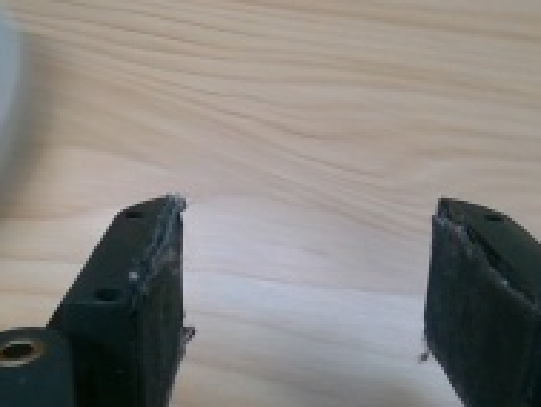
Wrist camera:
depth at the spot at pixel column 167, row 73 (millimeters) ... 181
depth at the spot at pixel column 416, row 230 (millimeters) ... 147
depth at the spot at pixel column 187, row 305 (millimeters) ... 141
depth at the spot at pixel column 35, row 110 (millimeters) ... 178
